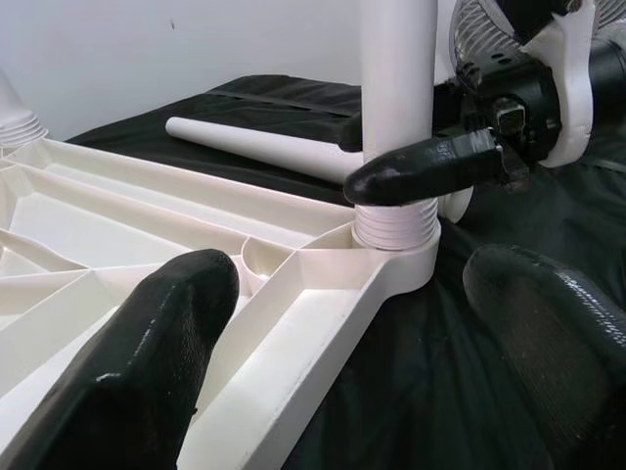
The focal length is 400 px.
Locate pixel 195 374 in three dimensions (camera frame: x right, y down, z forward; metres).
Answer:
(-0.024, 0.027, 0.077)

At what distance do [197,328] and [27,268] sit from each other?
9.80 inches

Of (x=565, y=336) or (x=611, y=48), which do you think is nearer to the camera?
(x=565, y=336)

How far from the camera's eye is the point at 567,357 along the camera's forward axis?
0.222ft

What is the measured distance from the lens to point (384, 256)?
218 mm

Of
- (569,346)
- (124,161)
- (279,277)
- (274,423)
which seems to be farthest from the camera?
(124,161)

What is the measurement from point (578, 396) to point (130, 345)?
0.073 meters

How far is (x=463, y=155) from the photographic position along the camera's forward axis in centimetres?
16.1

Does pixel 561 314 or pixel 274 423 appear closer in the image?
pixel 561 314

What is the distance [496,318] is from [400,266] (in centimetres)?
12.9

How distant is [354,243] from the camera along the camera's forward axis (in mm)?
234

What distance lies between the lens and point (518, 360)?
0.083 meters

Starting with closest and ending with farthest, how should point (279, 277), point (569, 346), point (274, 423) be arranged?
1. point (569, 346)
2. point (274, 423)
3. point (279, 277)

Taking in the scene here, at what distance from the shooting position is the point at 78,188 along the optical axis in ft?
1.117

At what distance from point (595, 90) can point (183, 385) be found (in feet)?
0.615

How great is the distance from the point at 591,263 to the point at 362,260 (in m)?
0.148

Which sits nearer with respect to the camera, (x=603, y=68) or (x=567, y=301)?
(x=567, y=301)

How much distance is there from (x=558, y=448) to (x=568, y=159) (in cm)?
14.4

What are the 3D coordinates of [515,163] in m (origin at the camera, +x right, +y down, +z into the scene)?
(0.082, -0.030, 0.165)

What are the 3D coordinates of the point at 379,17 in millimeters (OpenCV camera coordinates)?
(26, -93, 170)

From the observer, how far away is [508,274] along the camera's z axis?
0.086m

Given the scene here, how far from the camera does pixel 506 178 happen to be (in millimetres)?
167

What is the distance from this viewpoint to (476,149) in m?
0.161
